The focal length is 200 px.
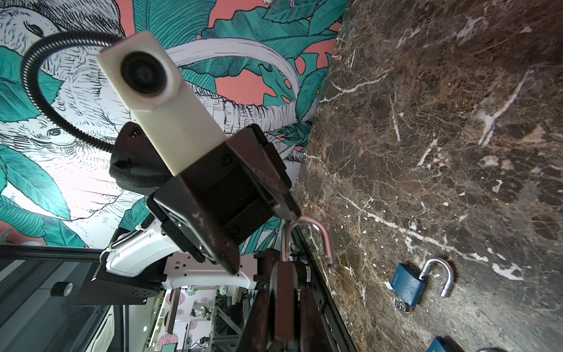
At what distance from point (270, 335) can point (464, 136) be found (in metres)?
0.293

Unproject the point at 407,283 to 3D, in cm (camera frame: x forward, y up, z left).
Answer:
(26.0, -13.2, -16.4)

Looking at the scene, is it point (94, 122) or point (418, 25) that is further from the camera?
point (94, 122)

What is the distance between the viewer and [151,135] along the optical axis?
0.134 meters

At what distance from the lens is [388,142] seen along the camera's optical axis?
0.348m

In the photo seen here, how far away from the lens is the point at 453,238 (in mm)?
231

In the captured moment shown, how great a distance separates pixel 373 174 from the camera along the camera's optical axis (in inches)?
14.49

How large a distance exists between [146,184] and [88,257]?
76.6 centimetres

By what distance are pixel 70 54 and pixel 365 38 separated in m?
0.714

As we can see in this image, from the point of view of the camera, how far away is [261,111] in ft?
2.187

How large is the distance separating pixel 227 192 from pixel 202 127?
0.048 metres

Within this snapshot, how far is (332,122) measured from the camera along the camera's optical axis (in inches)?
21.46

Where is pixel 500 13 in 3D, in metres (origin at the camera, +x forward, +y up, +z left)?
(0.228, 0.166, -0.238)

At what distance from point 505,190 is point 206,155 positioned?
27.6 centimetres

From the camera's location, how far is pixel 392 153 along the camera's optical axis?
1.099 ft

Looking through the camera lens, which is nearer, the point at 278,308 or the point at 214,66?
the point at 278,308

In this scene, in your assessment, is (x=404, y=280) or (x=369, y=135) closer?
(x=404, y=280)

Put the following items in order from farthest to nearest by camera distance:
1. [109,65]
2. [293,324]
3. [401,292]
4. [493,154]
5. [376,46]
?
[376,46], [401,292], [493,154], [109,65], [293,324]

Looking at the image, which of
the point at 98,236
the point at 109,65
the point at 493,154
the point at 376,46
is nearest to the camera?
the point at 109,65

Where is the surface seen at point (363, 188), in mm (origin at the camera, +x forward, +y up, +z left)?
(388, -23, -156)

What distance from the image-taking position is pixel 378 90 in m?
0.392

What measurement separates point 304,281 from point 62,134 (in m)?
0.757

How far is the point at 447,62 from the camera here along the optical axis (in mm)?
274
